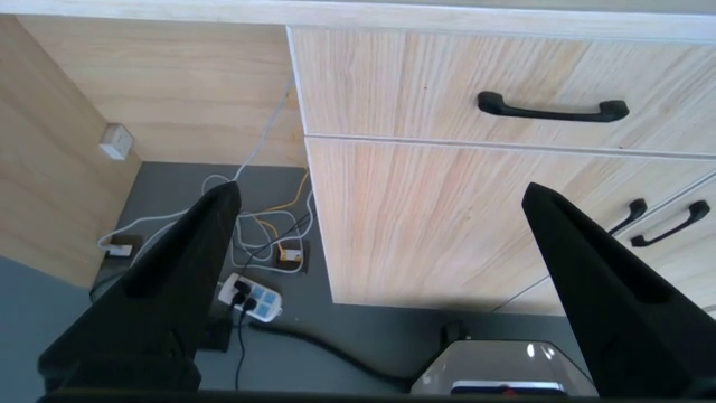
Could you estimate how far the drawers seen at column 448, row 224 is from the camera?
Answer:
54 centimeters
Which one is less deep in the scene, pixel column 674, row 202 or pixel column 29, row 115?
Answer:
Pixel column 674, row 202
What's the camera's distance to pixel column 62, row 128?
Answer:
90 centimeters
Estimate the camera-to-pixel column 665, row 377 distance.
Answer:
7 centimeters
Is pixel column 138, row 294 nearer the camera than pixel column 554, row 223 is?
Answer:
Yes
